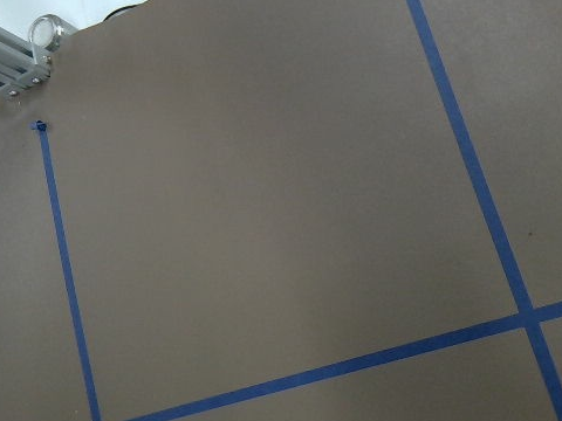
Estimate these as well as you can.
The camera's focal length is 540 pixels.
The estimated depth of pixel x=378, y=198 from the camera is 443 mm.
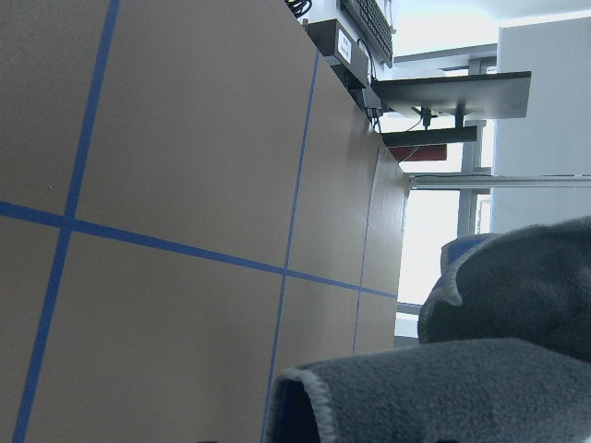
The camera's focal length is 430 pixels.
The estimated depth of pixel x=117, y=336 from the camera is 407 mm.
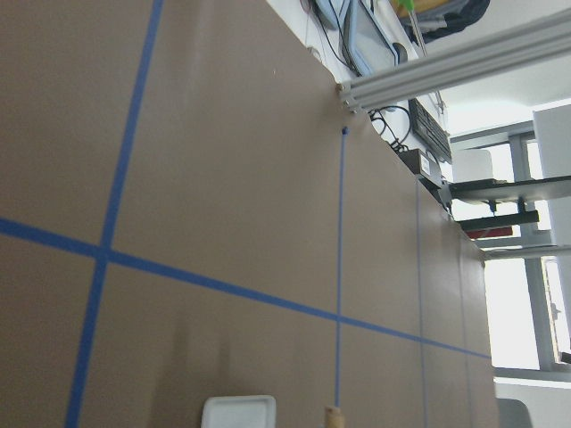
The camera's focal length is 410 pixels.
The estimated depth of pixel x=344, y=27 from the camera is 867 mm.
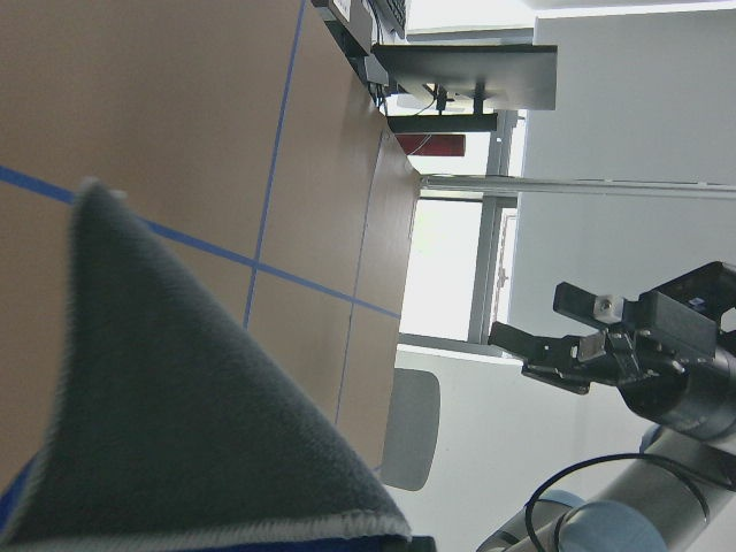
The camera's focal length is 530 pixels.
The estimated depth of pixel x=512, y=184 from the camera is 1445 mm.
